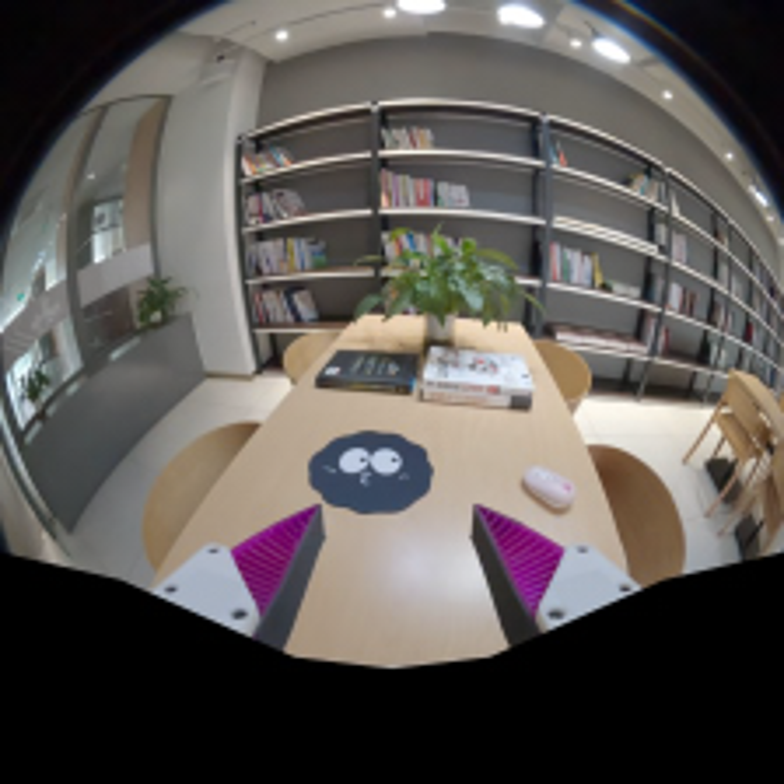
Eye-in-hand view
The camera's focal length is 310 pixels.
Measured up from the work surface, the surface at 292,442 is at 0 cm.
